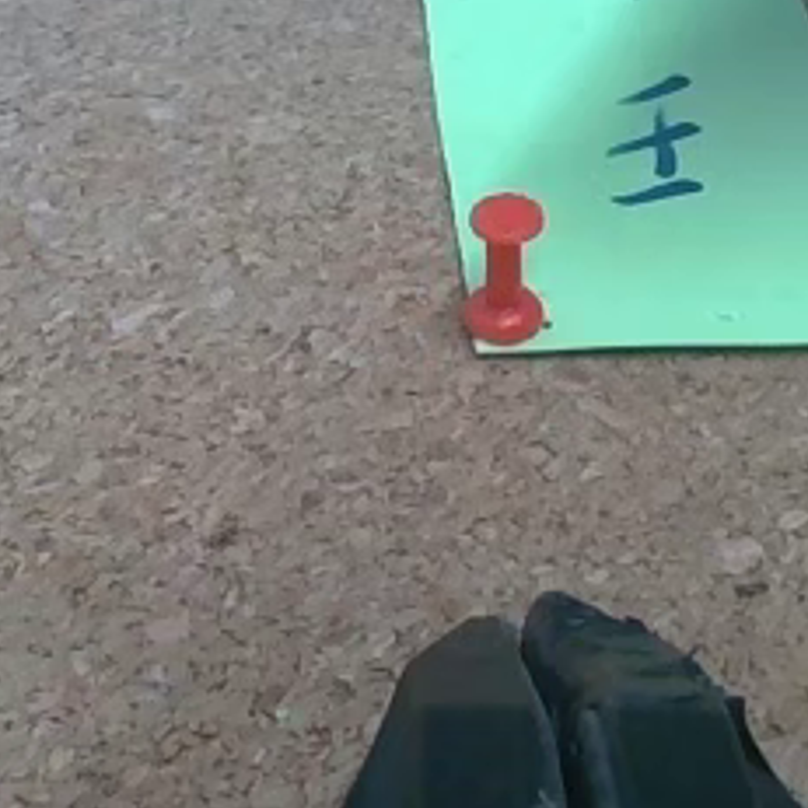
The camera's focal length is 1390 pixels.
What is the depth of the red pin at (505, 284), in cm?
13.9
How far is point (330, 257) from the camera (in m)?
0.145
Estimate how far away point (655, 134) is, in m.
0.163
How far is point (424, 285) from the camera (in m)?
0.143
